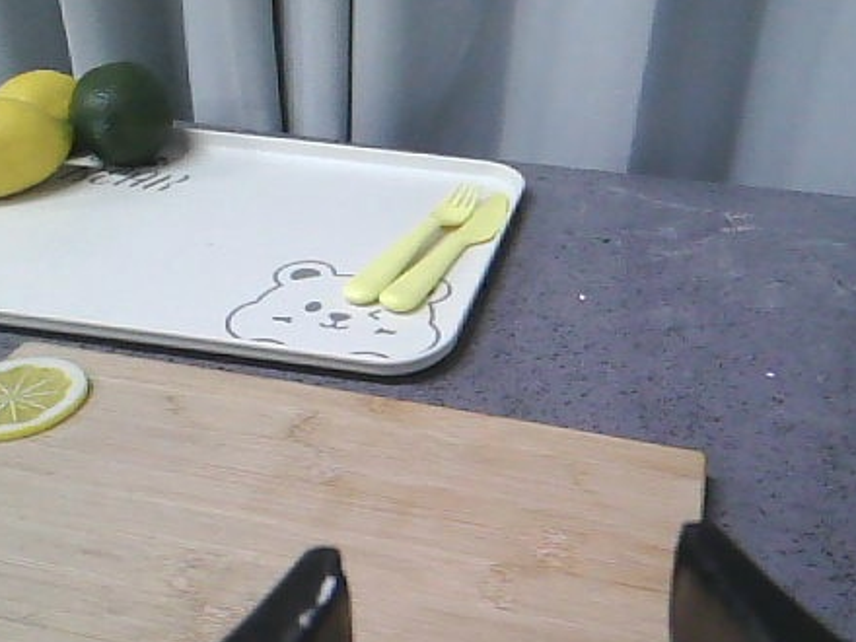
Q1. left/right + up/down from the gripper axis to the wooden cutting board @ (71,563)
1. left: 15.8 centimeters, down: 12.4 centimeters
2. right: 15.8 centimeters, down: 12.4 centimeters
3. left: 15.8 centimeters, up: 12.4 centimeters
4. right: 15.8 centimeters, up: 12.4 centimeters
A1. 1. left: 15.8 centimeters, down: 12.4 centimeters

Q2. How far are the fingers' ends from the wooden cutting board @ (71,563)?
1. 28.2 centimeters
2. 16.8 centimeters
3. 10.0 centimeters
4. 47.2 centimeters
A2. 1. 28.2 centimeters

